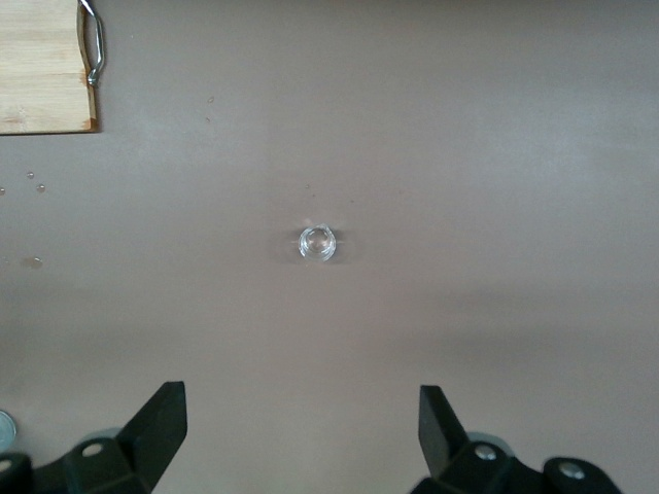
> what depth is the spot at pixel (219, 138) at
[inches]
Roughly 21.9 inches.
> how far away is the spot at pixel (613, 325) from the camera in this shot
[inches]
Roughly 23.4 inches.
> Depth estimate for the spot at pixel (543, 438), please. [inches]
Roughly 24.4 inches.
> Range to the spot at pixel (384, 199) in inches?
Roughly 22.4 inches.
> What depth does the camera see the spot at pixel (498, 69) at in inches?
Roughly 21.4 inches.
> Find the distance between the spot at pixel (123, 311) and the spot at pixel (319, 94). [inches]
Roughly 16.8 inches.
